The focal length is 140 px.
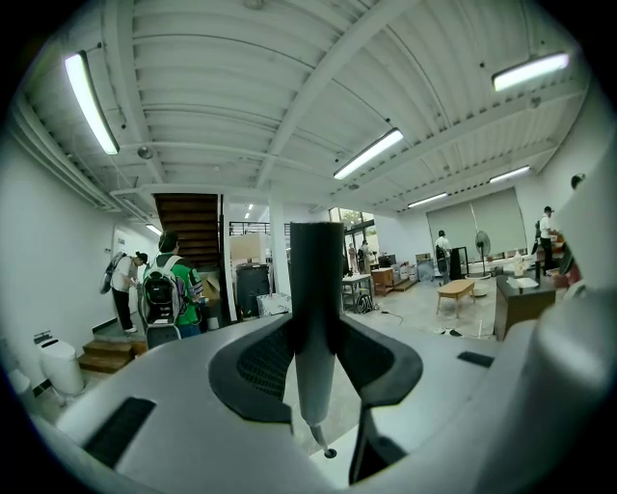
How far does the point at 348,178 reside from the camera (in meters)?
2.837

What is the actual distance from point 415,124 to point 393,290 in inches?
173.03

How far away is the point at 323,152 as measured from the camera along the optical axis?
6.676 feet

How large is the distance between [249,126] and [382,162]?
88.40 inches

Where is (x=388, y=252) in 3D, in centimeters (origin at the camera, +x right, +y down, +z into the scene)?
(341.9, 30.8, 598.3)

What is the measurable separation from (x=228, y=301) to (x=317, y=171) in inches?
108.09

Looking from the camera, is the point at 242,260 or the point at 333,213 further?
the point at 333,213

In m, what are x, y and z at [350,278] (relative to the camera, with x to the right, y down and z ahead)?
(0.924, 0.786, 3.349)

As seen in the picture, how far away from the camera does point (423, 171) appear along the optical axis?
2537 millimetres

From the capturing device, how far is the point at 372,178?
257.1 centimetres

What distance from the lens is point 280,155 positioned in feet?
6.554

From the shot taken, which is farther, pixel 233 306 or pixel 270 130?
pixel 233 306

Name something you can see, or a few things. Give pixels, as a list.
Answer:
- grey handle (315, 309)

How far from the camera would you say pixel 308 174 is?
2589 mm

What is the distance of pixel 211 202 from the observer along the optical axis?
2.585m

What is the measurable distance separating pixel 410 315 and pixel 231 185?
4.087m

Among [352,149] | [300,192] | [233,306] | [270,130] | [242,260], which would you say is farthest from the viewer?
[242,260]

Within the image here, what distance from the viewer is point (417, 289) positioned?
3776mm
